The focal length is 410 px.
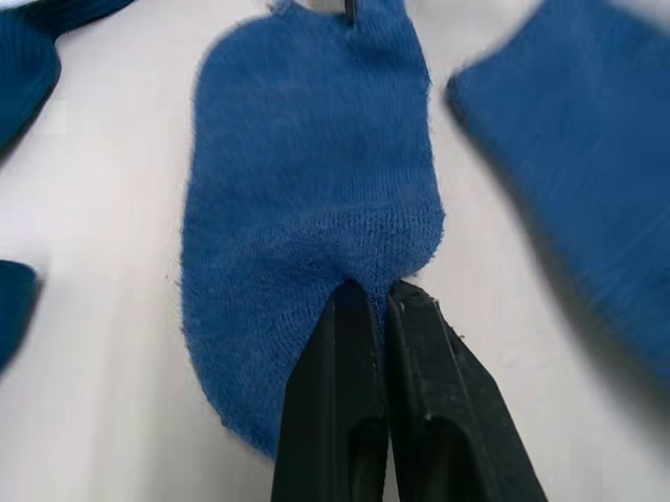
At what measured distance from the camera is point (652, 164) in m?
0.120

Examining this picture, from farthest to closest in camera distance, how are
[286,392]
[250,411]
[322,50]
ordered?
[322,50]
[250,411]
[286,392]

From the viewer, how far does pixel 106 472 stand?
10.3 centimetres

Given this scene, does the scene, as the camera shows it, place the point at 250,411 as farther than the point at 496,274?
No

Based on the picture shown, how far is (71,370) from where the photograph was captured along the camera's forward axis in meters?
0.118

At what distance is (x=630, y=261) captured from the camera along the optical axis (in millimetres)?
104

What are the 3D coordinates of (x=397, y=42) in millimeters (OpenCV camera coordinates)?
(20, -65, 129)

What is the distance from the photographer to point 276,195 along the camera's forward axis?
0.117m

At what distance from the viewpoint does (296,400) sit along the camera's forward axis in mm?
63

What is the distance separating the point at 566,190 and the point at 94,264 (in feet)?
0.487

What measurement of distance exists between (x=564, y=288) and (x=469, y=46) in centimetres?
10.5

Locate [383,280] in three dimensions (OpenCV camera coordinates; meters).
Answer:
(0.011, 0.007, 0.093)

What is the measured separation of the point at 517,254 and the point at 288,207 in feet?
0.218

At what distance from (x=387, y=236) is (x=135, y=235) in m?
0.088

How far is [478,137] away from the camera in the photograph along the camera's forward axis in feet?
0.453

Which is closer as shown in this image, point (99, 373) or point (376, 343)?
point (376, 343)

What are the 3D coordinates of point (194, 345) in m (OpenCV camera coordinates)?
(-0.036, 0.025, 0.107)

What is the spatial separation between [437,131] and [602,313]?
0.078 meters

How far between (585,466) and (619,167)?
83mm

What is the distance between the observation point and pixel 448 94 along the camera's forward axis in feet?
0.498

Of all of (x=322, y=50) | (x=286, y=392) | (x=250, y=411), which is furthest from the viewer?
(x=322, y=50)

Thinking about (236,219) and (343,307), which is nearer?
(343,307)

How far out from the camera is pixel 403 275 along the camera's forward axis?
0.100 m
